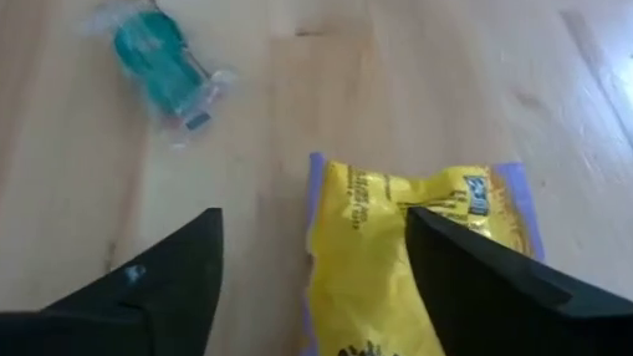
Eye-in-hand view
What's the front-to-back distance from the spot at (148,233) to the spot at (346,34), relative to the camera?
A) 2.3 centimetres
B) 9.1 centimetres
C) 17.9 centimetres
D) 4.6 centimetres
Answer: D
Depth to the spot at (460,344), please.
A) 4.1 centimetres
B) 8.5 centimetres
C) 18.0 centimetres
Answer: B
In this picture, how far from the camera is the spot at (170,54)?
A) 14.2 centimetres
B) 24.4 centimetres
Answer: A
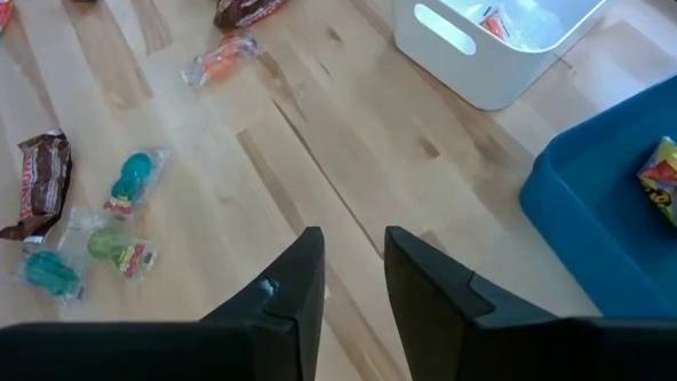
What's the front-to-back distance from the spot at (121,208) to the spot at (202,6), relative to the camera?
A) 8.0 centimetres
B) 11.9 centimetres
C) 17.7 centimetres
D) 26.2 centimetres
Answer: A
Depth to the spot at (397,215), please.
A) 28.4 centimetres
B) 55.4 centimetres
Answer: A
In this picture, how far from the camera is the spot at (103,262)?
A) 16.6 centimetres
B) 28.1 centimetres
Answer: B
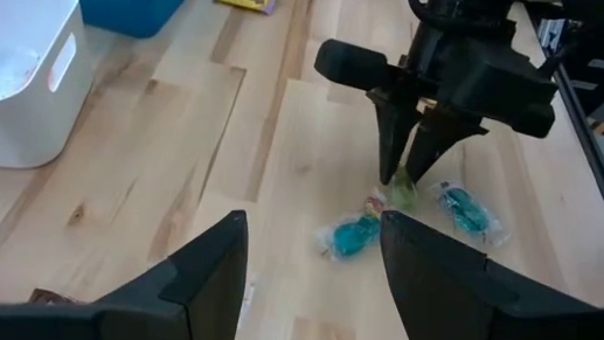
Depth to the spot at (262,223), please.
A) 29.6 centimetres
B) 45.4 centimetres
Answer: A
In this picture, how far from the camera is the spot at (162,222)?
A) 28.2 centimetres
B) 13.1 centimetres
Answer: A
